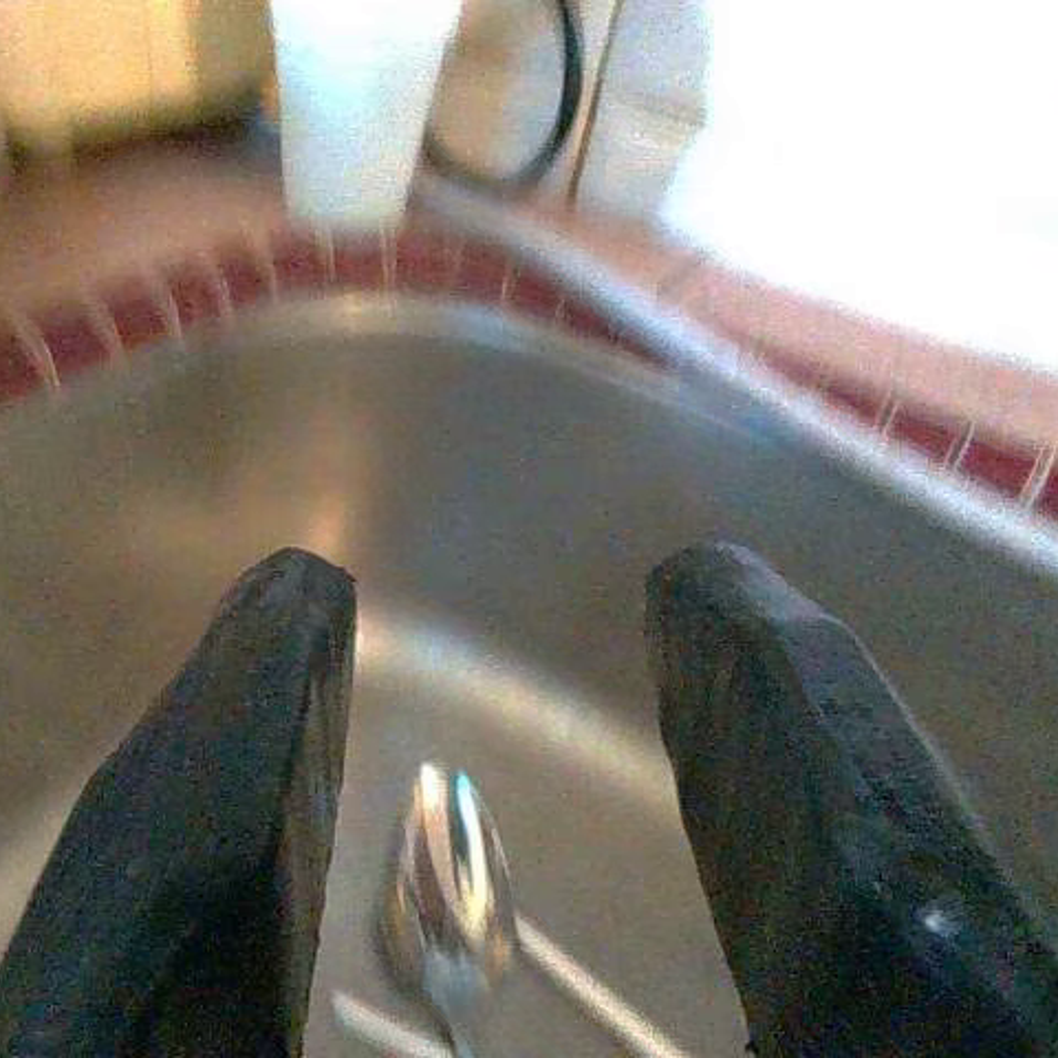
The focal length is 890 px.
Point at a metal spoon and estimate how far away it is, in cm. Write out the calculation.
Position in the image: (448, 915)
Opposite edges: (387, 896), (513, 926)
Apparent size = sqrt((513 - 387)**2 + (926 - 896)**2) = 130 px
True size ~ 4.0 cm
Distance = focal length * true size / apparent size = 890 * 4.0 / 130 = 27.4 cm
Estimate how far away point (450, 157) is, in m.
0.316
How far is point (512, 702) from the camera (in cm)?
31.4
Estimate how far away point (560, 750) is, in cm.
30.7
